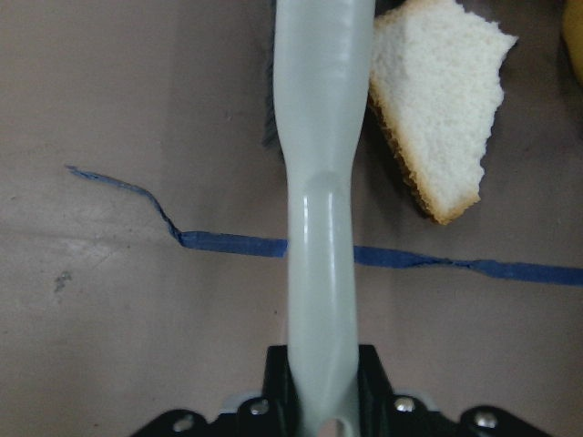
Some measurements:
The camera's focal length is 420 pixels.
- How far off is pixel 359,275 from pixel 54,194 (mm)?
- around 171 millimetres
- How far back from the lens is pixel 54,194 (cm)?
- around 22.7 centimetres
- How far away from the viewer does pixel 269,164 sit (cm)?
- around 22.7 centimetres
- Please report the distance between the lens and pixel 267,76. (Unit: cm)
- around 22.4 centimetres
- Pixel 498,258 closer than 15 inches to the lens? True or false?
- true
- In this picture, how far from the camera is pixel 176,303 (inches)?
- around 9.1 inches
